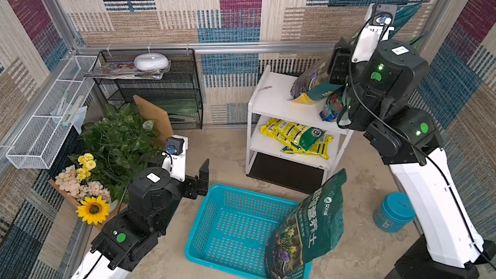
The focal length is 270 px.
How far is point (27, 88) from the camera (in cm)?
75.3
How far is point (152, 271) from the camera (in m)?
0.844
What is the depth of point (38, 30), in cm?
79.0
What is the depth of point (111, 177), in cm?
81.1
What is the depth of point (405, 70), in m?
0.354
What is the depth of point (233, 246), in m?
0.895
